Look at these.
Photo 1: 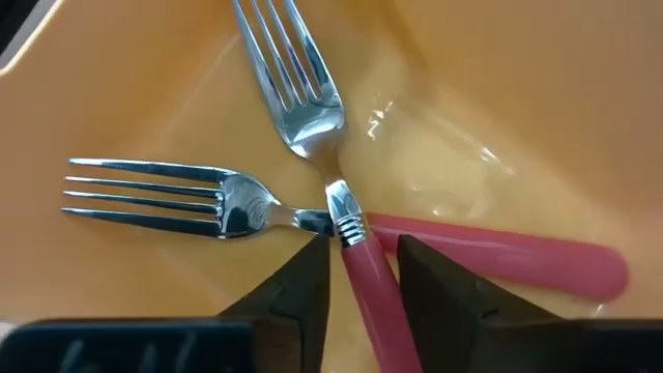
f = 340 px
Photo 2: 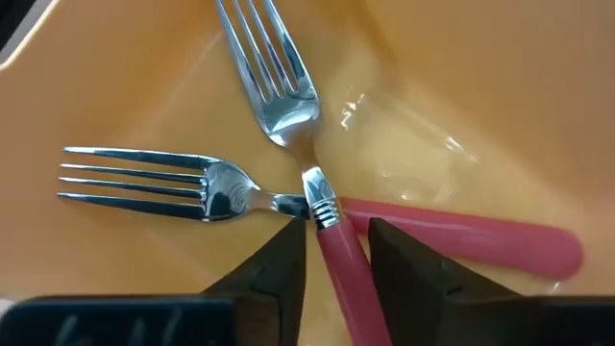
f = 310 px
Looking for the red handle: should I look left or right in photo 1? right
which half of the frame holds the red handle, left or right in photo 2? right
